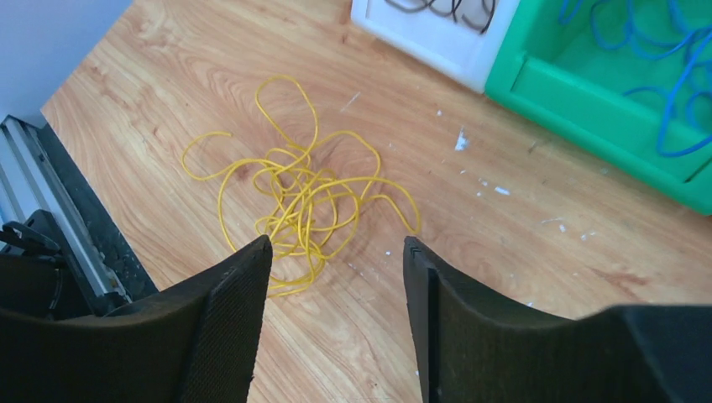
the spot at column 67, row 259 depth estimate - 33 cm.
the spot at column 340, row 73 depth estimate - 29 cm.
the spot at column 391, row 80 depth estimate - 27 cm.
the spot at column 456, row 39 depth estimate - 21 cm.
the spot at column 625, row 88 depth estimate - 21 cm.
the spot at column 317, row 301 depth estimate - 23 cm.
